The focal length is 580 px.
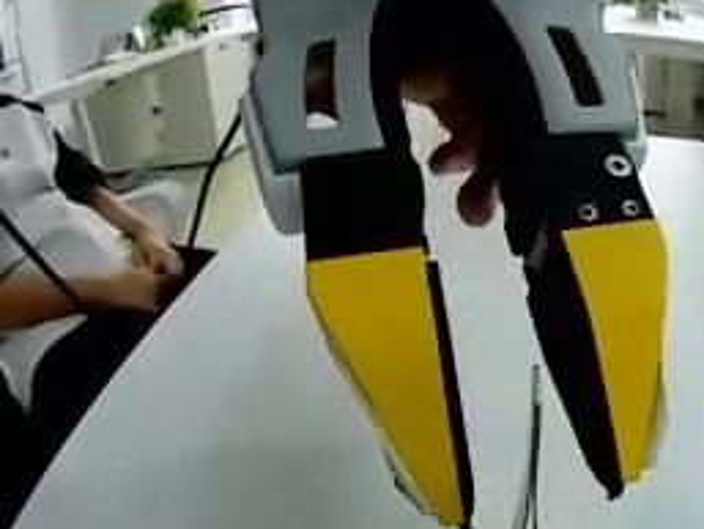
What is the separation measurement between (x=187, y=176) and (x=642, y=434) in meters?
3.378

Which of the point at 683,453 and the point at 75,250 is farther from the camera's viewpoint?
the point at 75,250

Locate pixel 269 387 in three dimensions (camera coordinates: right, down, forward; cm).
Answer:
(-4.1, 5.7, 27.2)

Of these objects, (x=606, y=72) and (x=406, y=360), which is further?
(x=606, y=72)

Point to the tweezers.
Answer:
[527, 522]

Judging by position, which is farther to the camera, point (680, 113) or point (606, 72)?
point (680, 113)

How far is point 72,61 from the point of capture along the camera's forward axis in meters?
3.959

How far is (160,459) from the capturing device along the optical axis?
24.0cm

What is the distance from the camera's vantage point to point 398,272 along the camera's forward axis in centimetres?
9.9

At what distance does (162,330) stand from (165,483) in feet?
0.407

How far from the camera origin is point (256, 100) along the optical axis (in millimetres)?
118

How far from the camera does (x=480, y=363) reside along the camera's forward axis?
0.263 meters

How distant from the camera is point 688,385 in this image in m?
0.224

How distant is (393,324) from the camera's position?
0.095 meters

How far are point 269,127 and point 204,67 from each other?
3.280 meters

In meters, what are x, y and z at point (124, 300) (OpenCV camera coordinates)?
(-0.325, 0.038, 0.777)

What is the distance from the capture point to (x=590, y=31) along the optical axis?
0.400 feet

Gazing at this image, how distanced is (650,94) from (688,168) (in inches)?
98.42
